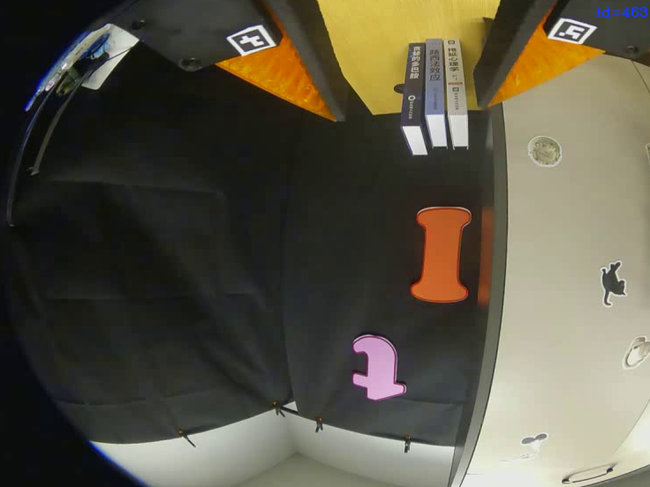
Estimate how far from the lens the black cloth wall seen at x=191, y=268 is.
36 in
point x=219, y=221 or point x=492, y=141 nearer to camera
point x=492, y=141
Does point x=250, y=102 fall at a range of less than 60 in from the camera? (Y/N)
Y
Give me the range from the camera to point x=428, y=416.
32 in
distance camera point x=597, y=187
8 in
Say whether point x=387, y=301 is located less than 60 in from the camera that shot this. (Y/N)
Y
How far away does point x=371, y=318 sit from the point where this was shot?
36 in
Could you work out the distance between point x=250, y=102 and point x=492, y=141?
38 in
